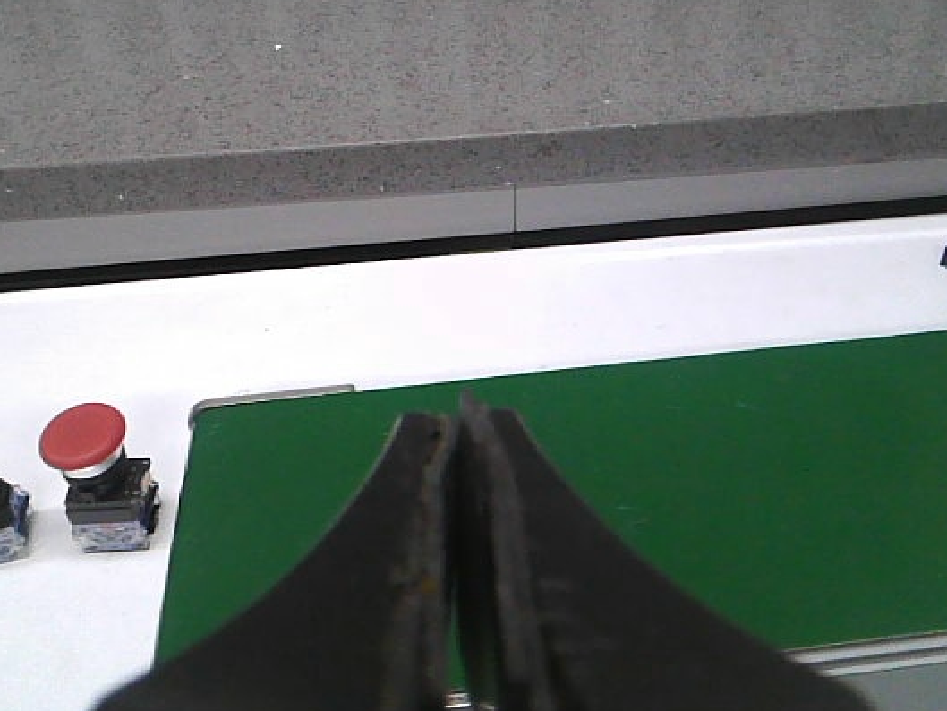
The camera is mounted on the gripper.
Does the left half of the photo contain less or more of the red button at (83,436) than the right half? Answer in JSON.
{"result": "more"}

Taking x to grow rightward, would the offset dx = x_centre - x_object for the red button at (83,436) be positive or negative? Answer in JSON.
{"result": "positive"}

